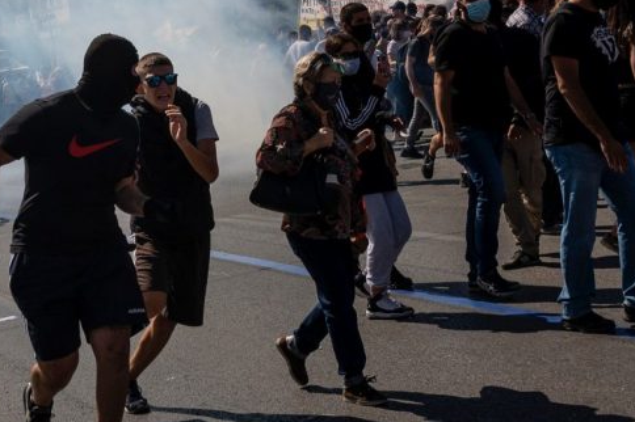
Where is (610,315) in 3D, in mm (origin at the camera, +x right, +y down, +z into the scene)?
(1572, 561, 6641)

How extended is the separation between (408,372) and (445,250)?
11.1 feet

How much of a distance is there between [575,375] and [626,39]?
3011mm

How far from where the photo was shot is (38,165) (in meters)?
4.55

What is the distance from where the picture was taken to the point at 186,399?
5.86 m

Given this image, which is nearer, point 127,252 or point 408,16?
point 127,252

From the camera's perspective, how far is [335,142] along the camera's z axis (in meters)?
5.44

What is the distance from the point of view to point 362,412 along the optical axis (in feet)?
17.7

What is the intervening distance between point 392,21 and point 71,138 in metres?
14.0

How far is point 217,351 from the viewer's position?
267 inches

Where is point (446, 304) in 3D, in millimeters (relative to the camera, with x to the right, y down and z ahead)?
(773, 562, 7367)

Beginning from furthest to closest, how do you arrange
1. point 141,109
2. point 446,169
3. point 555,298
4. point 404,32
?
1. point 404,32
2. point 446,169
3. point 555,298
4. point 141,109

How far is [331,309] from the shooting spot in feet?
17.9

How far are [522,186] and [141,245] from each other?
11.9ft

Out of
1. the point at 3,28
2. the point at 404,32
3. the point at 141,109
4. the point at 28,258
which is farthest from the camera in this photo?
the point at 3,28

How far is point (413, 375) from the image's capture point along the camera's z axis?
5.89m

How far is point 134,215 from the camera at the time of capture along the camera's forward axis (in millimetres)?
5248

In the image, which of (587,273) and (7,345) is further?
(7,345)

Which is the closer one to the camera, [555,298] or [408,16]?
[555,298]

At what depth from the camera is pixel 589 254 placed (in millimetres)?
6246

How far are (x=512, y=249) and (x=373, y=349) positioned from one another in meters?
2.67

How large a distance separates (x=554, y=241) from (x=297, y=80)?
4.18m

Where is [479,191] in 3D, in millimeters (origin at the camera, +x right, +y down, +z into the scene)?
(961, -112, 7335)
